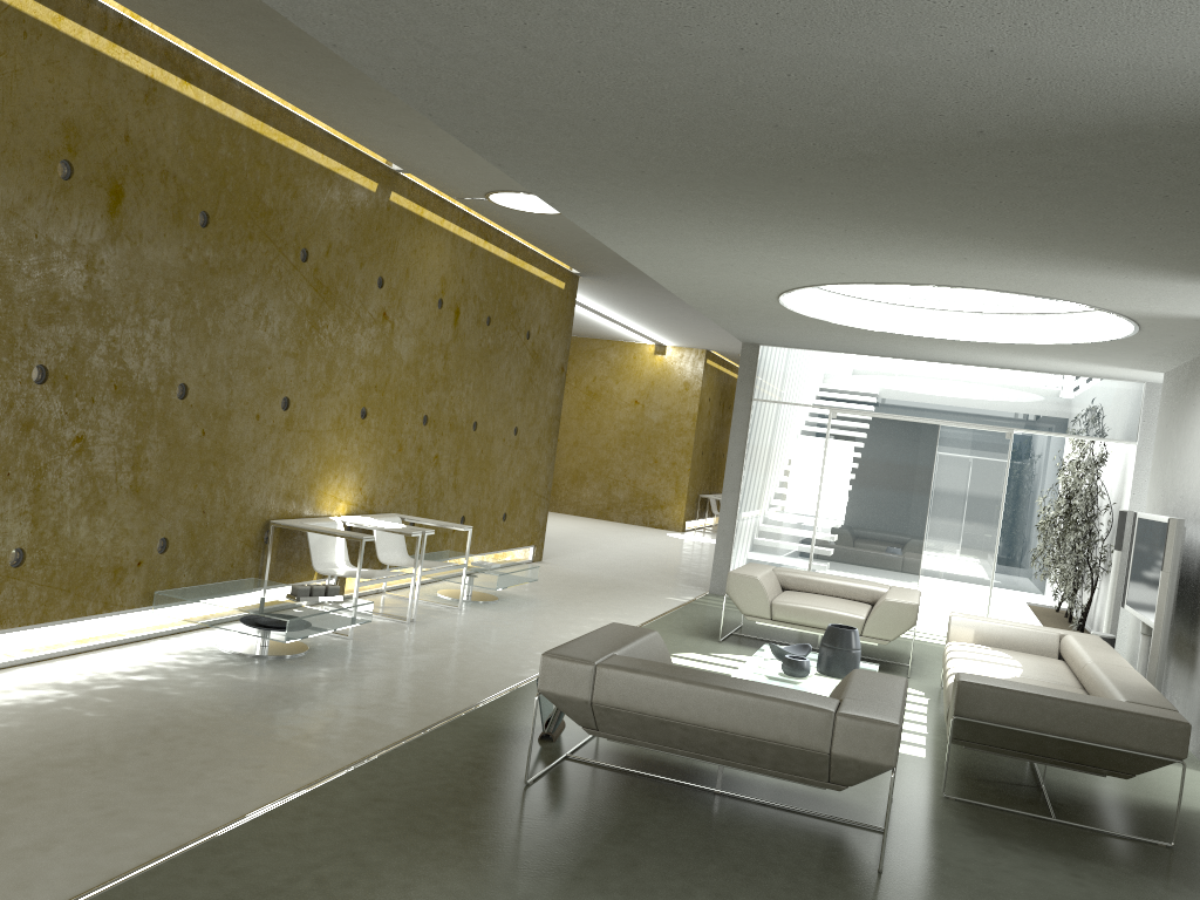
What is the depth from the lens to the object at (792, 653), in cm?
680.2
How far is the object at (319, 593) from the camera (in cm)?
630.7
